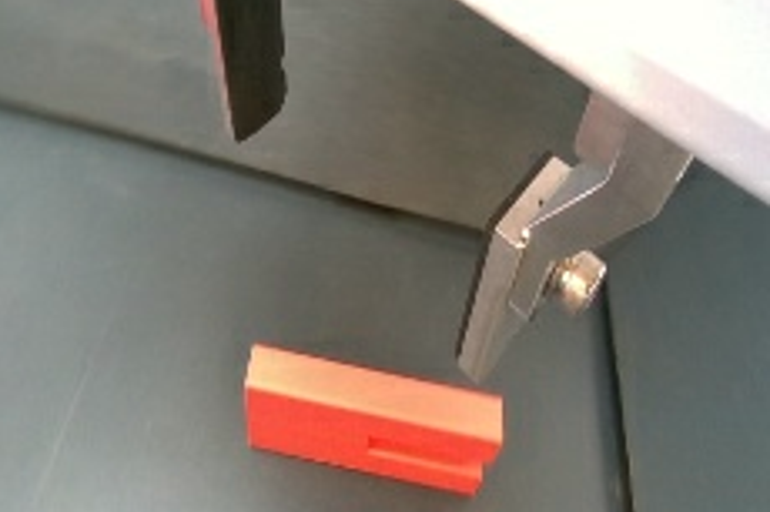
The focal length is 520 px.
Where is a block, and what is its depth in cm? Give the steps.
Location: (309, 409)
Edges: (246, 394), (498, 448)
Span in pixels = √((498 - 246)² + (448 - 394)²) = 258 px
Real span ≈ 9.9 cm
Distance = focal length × real span / span in pixels = 520 × 9.9 / 258 = 20.0 cm
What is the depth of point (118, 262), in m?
0.27
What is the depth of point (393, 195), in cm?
29.6
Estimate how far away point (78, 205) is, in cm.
28.7
